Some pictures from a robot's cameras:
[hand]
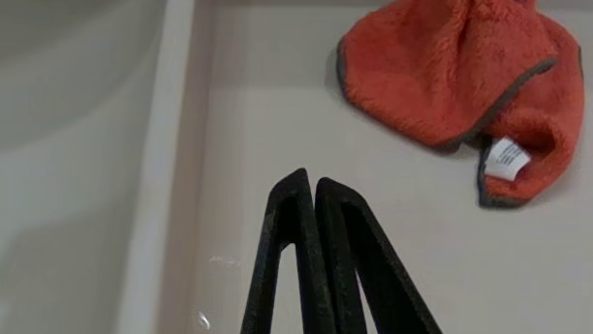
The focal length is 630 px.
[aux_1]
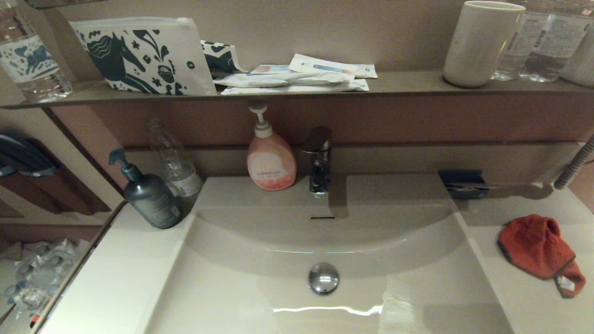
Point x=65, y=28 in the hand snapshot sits 39.8 centimetres from the camera.
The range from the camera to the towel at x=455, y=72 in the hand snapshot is 32.8 centimetres.
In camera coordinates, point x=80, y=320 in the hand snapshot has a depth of 30.0 centimetres.
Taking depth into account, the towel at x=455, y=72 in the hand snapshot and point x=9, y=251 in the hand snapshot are 25.6 centimetres apart.
